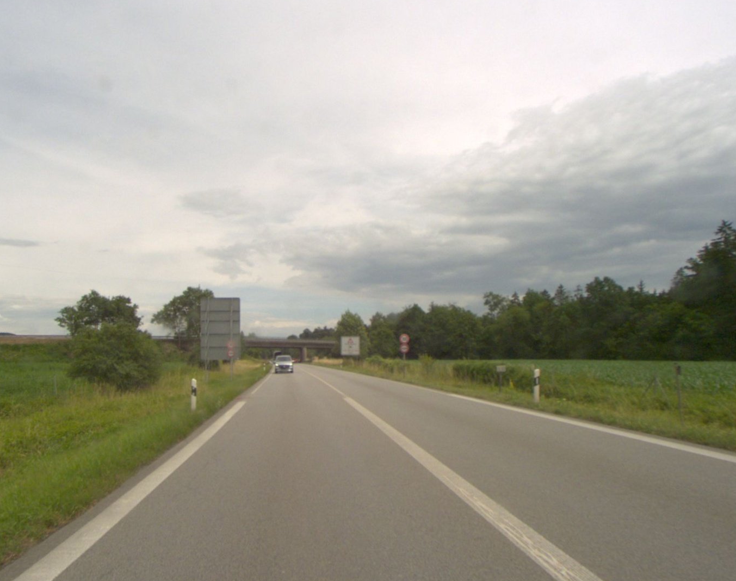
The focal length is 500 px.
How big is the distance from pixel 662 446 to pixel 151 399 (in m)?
18.7

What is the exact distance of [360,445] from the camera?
8819mm

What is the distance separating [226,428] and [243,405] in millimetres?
5378

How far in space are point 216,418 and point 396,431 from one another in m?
5.42

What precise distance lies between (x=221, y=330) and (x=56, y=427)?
82.1 ft

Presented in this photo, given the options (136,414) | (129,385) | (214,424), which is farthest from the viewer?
(129,385)

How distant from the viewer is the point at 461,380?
1256 inches

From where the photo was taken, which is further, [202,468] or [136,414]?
[136,414]

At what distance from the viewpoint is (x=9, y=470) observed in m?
7.99

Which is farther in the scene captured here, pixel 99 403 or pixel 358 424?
pixel 99 403

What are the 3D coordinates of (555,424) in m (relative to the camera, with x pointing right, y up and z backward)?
(4.09, -3.01, -11.44)

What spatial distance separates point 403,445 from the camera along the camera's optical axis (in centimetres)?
884

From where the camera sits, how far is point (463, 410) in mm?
14230

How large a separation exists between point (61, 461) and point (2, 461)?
3.47 feet

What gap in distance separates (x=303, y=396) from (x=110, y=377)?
10632 millimetres

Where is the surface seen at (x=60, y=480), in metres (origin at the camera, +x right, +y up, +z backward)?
(-4.12, -2.52, -5.84)

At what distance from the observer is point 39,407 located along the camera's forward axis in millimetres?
16028

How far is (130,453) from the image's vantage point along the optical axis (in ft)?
23.7

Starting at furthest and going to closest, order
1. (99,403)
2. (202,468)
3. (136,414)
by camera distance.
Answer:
(99,403) → (136,414) → (202,468)

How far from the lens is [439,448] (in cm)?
863

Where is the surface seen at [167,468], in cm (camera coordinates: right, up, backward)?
(-313, -275, -705)

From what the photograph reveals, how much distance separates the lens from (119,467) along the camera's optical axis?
21.2ft

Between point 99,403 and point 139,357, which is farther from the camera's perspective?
point 139,357
